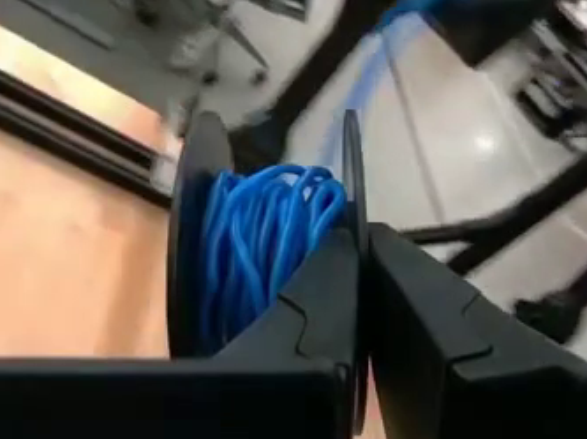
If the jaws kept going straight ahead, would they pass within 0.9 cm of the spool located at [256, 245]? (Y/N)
N.

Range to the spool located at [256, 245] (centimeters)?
11.8 cm.

